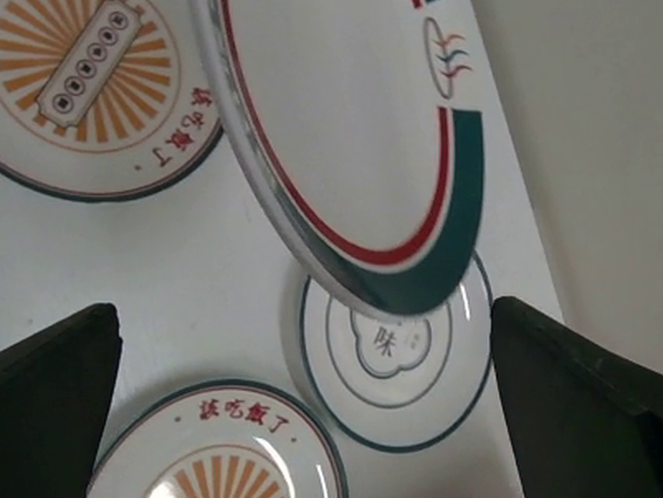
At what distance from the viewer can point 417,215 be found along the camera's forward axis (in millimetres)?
220

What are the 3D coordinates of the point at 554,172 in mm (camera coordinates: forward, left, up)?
(567, -194, 66)

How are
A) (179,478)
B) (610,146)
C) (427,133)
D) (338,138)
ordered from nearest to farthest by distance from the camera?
(338,138), (427,133), (179,478), (610,146)

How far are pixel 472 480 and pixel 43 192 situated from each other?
14.84 inches

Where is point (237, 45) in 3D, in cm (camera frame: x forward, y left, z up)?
(16.2, 2.4, 5.1)

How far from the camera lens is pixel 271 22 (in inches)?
7.05

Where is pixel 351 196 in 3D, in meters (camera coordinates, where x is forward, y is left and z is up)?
(0.194, -0.006, 0.016)

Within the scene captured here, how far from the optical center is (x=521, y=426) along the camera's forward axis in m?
0.13

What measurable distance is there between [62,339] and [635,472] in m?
0.10

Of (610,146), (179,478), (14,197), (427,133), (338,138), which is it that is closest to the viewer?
(338,138)

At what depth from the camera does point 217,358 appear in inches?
16.03

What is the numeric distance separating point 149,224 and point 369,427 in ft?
0.68

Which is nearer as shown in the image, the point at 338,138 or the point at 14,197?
the point at 338,138

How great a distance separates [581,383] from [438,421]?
0.42m

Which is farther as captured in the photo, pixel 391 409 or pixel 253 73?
pixel 391 409

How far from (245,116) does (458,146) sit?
12.3cm

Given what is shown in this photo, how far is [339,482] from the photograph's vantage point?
43.1 centimetres

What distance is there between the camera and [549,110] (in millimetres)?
550

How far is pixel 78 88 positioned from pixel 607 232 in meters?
0.42

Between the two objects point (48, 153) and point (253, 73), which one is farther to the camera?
point (48, 153)

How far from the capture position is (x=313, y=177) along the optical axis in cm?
18.0

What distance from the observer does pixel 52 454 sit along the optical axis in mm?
113

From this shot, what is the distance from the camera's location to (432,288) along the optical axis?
211 millimetres
